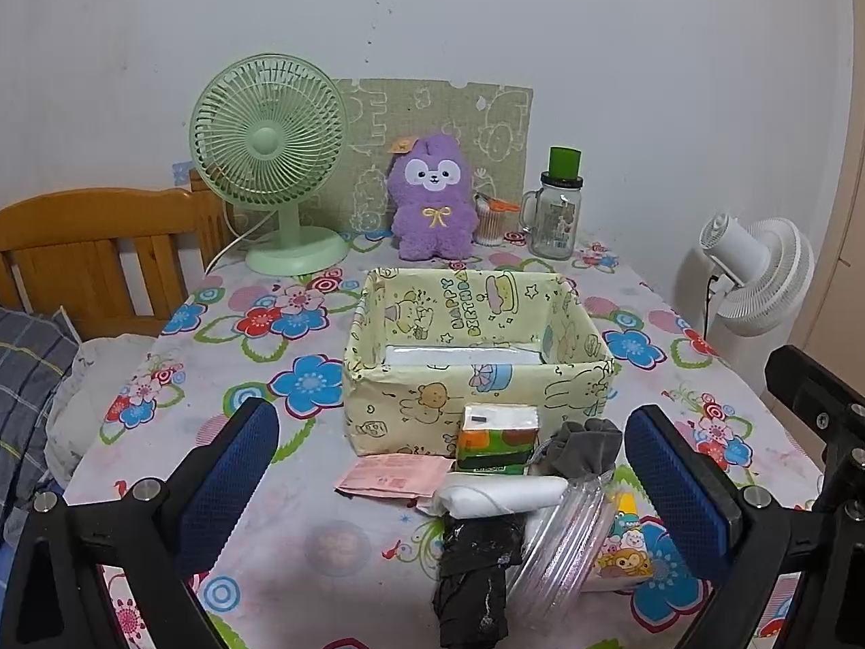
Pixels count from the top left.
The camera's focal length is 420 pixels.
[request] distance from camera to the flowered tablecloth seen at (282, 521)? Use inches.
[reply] Around 9.8 inches.
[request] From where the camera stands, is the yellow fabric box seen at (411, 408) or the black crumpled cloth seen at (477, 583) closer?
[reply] It's the black crumpled cloth.
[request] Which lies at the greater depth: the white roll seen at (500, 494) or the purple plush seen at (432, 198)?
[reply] The more distant is the purple plush.
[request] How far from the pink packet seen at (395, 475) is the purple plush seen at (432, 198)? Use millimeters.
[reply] Somewhere around 467 millimeters.
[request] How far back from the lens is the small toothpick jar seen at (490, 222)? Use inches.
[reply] It's about 28.3 inches away.
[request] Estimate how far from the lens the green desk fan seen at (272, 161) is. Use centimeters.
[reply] I'd say 48.3 centimeters.
